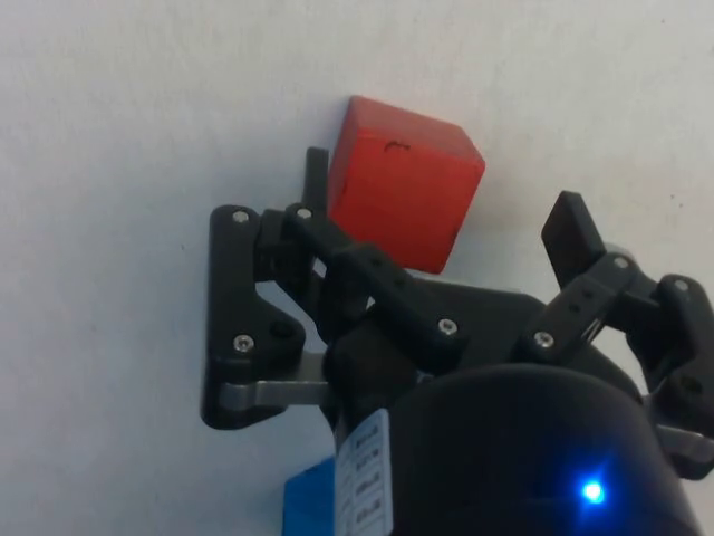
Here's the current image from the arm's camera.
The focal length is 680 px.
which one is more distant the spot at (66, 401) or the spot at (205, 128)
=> the spot at (66, 401)
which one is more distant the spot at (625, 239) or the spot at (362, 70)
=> the spot at (625, 239)
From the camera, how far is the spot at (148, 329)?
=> around 33.1 centimeters
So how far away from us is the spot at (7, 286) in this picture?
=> around 31.6 centimeters
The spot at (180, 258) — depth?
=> around 31.4 centimeters
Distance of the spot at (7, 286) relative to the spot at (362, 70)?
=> around 18.9 centimeters
